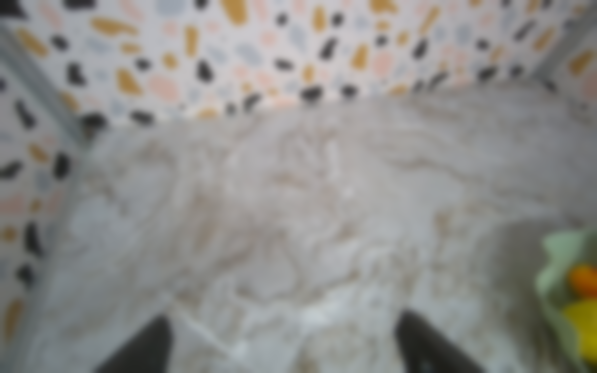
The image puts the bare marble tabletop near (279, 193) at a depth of 41 centimetres.
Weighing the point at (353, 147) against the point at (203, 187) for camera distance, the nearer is the point at (203, 187).
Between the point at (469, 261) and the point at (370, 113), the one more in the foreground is the point at (469, 261).
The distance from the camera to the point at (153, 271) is 32 centimetres.
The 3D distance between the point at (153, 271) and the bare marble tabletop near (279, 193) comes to 22 centimetres.
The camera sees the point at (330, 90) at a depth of 59 centimetres.
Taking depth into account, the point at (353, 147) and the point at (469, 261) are 26 centimetres apart.
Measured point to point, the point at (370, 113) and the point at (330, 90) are 11 centimetres apart.
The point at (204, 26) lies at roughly 42 centimetres from the camera.
